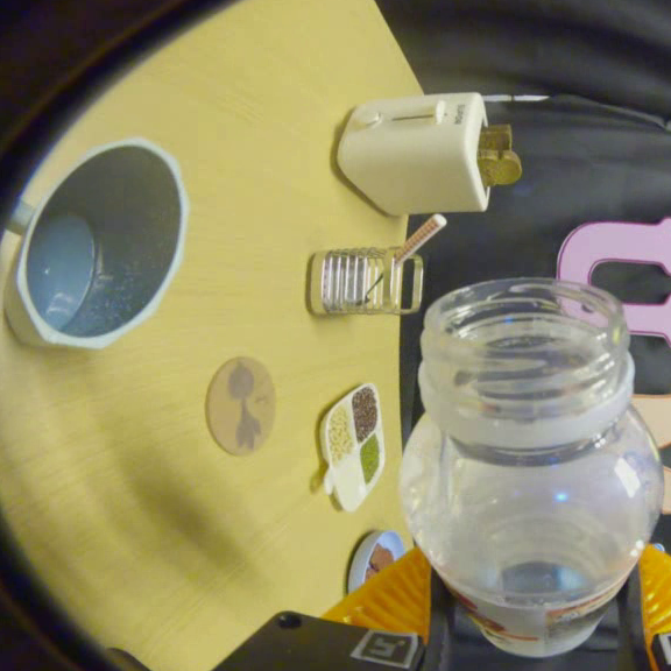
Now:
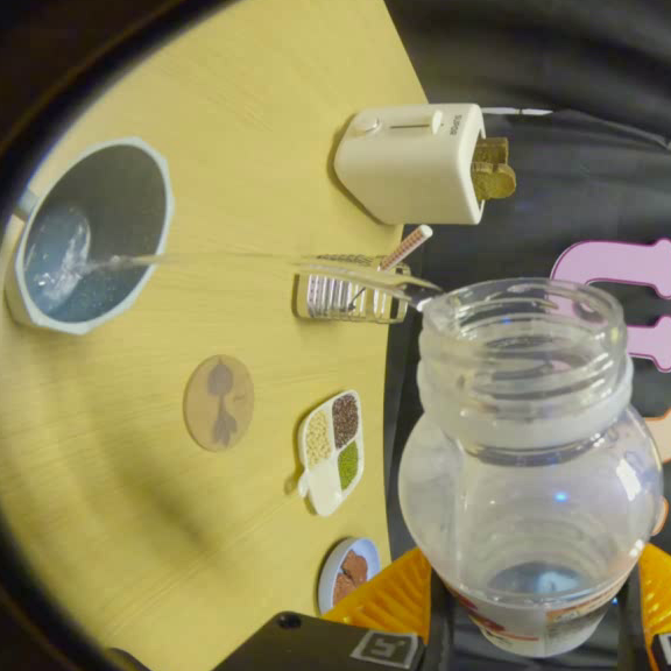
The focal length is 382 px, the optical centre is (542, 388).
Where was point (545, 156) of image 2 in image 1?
[547, 141]
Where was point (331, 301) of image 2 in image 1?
[345, 295]
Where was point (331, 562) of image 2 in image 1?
[359, 557]
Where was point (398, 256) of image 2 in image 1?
[413, 247]
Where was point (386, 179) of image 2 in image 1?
[391, 171]
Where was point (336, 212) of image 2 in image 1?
[342, 206]
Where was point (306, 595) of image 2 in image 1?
[336, 592]
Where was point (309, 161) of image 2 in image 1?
[312, 156]
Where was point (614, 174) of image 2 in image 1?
[614, 155]
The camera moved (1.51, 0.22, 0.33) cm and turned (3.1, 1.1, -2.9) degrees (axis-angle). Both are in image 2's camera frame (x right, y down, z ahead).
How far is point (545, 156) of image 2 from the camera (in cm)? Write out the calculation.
Same point in image 1: (547, 141)
Lens distortion: too large to triangulate
Depth: about 74.5 cm
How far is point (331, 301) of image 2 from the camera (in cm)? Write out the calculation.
Same point in image 1: (345, 295)
Lens distortion: too large to triangulate
Depth: about 33.4 cm
